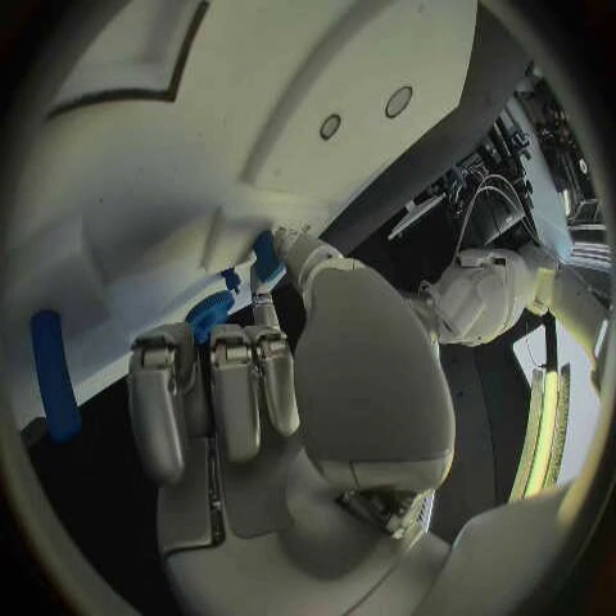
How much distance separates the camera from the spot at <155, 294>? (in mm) roughly 91 millimeters
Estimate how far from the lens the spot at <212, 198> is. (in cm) roughly 7.2 centimeters
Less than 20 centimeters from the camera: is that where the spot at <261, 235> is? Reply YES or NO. YES
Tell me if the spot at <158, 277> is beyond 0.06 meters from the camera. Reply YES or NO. YES
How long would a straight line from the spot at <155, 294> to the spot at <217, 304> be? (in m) roughly 0.077 meters
